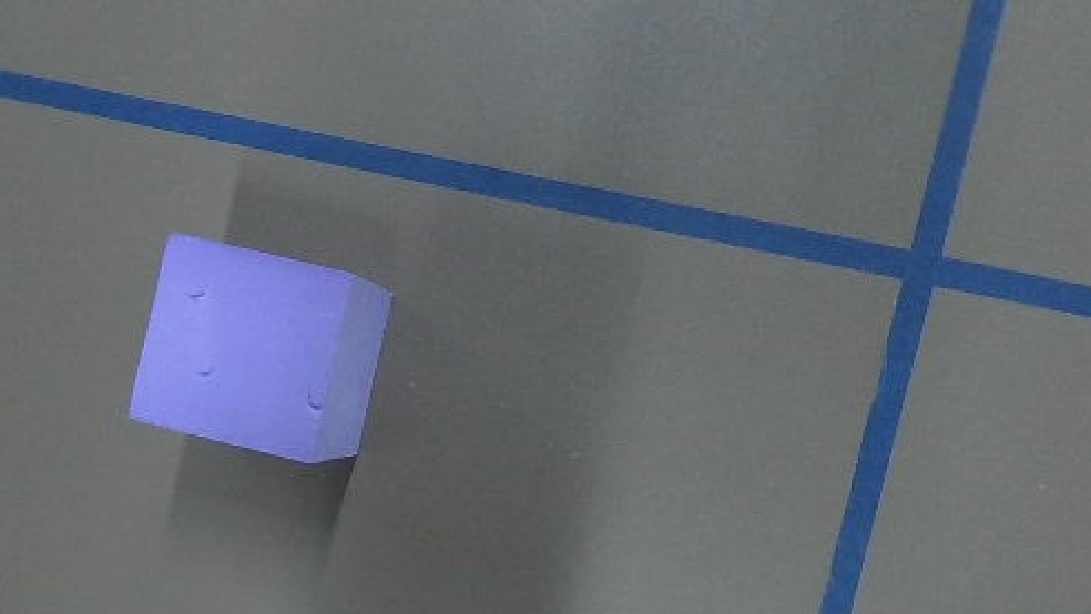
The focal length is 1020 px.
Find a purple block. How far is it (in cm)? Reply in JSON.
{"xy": [260, 353], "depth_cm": 31.5}
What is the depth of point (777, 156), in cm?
35.1
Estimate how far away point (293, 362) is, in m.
0.313
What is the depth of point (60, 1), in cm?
39.0
